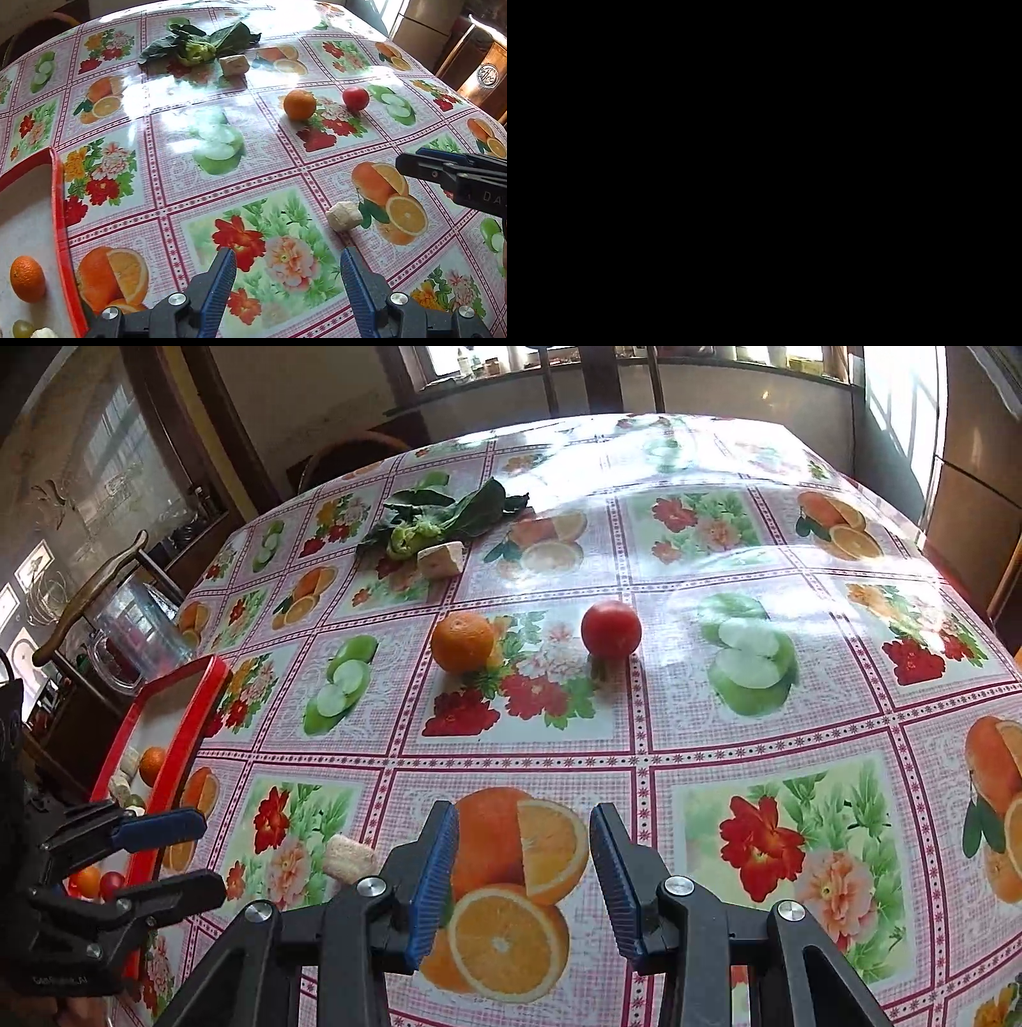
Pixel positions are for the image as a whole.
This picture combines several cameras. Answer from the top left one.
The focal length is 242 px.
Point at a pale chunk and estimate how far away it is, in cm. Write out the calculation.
Location: (341, 216)
Endpoints: (328, 222), (358, 209)
Apparent size = √((358 − 328)² + (222 − 209)²) = 33 px
True size ≈ 2.5 cm
Depth = focal length × true size / apparent size = 242 × 2.5 / 33 = 18.3 cm
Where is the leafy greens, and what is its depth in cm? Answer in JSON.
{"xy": [198, 45], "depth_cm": 25.0}
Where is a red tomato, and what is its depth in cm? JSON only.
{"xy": [355, 98], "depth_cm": 26.7}
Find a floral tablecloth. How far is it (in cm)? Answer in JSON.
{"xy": [229, 176], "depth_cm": 19.6}
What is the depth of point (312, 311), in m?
0.148
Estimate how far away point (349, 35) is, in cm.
38.8
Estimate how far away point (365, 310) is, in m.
0.076
